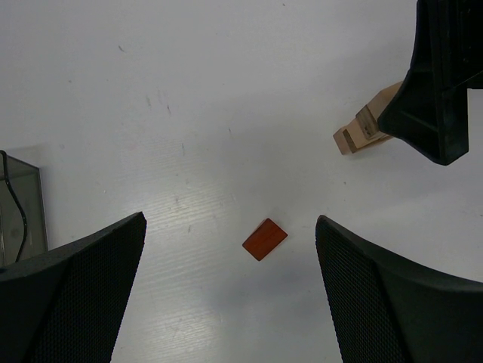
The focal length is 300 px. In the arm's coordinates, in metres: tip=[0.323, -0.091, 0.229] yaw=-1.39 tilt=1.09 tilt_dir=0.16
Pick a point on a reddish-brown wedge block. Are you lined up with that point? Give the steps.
Reddish-brown wedge block: at (269, 234)
Going straight down, the gripper lands at: (230, 234)
Error right in the picture ≈ 0.044 m
Error up in the picture ≈ -0.001 m
Picture right, in the arm's axes = (cos(yaw), sin(yaw)) = (cos(-1.39), sin(-1.39)) = (0.180, -0.984)
Picture up, in the arm's axes = (-sin(yaw), cos(yaw)) = (0.984, 0.180)
Move = error right * picture right + error up * picture up = 0.044 * (0.180, -0.984) + (-0.001) * (0.984, 0.180) = (0.007, -0.043) m
Goal = tip + move = (0.323, -0.091) + (0.007, -0.043) = (0.330, -0.134) m
Distance to move = sqrt(0.007^2 + (-0.043)^2) = 0.044 m
Lined up (within 0.02 m)? 0.044 >= 0.02, so no
